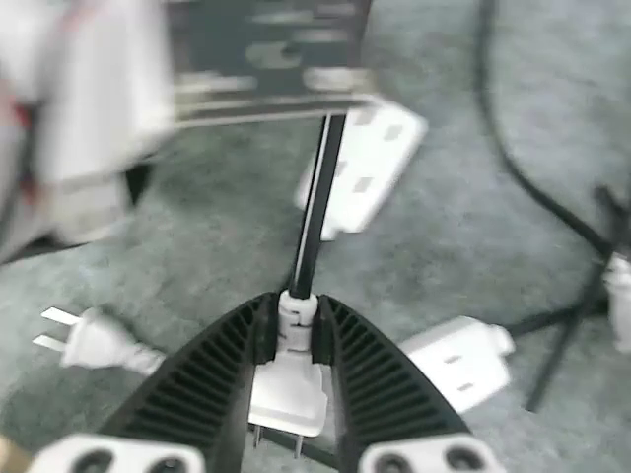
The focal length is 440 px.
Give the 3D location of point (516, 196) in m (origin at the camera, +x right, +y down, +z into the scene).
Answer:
(0.079, -0.017, 0.185)

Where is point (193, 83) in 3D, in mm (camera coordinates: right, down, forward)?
(-22, -25, 74)

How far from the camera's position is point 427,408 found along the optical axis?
0.088 metres

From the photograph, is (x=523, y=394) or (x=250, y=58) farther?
(x=523, y=394)

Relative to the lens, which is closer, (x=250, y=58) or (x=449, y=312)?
(x=250, y=58)

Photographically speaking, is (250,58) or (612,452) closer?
(250,58)

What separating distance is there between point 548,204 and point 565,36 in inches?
2.67

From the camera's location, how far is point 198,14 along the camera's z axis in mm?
74

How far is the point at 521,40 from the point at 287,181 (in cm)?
11.1

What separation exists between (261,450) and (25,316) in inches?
4.84

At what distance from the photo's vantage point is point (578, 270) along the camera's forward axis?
185 mm

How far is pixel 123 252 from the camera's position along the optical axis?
197 mm

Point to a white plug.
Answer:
(288, 394)

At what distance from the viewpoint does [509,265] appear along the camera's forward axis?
0.187 m

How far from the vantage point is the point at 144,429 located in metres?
0.079

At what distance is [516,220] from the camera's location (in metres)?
0.185

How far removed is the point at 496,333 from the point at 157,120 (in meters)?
0.156

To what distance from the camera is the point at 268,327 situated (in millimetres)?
120
